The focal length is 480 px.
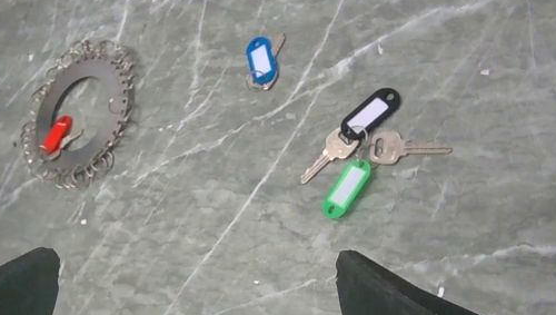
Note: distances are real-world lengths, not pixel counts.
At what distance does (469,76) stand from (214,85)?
211 mm

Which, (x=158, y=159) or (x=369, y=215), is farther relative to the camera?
(x=158, y=159)

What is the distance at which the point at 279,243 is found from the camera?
1.215ft

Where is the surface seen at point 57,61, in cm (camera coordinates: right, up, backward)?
(-26.6, 11.6, -56.1)

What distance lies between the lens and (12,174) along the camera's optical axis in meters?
0.530

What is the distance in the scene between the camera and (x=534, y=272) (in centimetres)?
30.2

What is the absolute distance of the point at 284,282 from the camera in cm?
35.9

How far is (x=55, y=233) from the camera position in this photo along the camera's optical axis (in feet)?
1.543

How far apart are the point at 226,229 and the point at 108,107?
205mm

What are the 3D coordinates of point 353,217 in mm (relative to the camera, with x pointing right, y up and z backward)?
(53, -44, -356)

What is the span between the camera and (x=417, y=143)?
0.355 meters

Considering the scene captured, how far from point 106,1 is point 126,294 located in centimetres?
34.4

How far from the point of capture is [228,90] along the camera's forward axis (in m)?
0.440

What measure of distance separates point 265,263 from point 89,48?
33.5 centimetres

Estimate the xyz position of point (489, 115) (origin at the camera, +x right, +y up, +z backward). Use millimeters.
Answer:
(139, 27, -345)

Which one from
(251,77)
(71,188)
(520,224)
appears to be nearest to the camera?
(520,224)

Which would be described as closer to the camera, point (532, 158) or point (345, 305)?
point (345, 305)

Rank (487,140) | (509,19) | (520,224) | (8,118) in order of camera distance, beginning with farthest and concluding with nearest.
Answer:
(8,118)
(509,19)
(487,140)
(520,224)

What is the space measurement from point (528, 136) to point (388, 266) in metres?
0.120

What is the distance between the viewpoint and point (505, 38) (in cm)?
35.8

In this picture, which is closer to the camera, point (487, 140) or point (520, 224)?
point (520, 224)

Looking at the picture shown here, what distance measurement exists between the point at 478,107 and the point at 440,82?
0.105 feet

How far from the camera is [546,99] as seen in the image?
33.4cm
